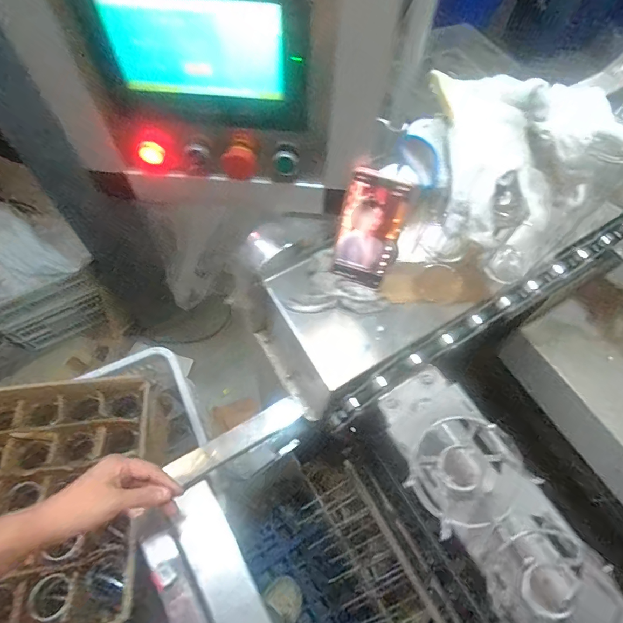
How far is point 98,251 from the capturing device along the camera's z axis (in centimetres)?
148.3

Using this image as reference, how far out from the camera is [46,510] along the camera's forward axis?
403 mm

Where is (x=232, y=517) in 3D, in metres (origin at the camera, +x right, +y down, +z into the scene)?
(-0.262, 0.679, 1.353)

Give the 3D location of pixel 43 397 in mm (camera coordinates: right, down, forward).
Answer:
(-502, 162, 771)

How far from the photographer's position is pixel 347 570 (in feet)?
4.309

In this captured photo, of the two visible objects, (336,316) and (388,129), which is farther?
(336,316)

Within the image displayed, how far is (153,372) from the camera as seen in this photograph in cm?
103.0

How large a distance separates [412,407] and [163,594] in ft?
1.376

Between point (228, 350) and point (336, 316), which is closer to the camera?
point (336, 316)

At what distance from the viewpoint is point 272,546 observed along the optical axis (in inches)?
52.72

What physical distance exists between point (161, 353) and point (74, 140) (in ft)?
2.375

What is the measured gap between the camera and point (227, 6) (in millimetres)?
348

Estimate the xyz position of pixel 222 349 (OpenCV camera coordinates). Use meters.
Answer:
(-0.369, 0.157, 1.702)

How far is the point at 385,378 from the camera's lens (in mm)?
512

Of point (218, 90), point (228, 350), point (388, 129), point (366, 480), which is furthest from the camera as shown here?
point (228, 350)

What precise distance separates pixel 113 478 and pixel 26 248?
1.302m

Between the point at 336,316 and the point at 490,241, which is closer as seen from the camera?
the point at 490,241

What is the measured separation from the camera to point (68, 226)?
4.603 ft

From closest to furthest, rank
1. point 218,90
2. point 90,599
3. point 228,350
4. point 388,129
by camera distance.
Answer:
1. point 218,90
2. point 388,129
3. point 90,599
4. point 228,350

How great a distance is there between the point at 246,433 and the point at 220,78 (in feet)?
1.605

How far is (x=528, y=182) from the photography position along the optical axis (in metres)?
0.420

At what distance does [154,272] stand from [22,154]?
563mm

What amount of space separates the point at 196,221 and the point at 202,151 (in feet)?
3.367
